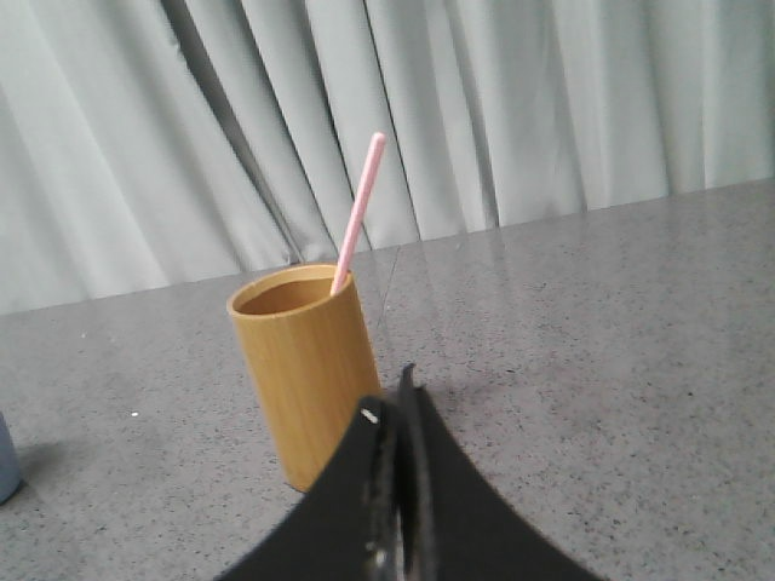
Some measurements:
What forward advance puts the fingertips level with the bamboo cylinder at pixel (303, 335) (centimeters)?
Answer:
21.6 cm
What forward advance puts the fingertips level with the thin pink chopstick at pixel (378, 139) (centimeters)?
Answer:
26.6 cm
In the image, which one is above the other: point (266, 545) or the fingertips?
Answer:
the fingertips
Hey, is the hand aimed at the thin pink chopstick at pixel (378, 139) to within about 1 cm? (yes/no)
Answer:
no
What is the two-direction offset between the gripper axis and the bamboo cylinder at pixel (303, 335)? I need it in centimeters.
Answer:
left by 5.2 cm / down by 8.4 cm
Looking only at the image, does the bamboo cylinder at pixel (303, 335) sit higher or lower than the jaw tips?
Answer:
higher
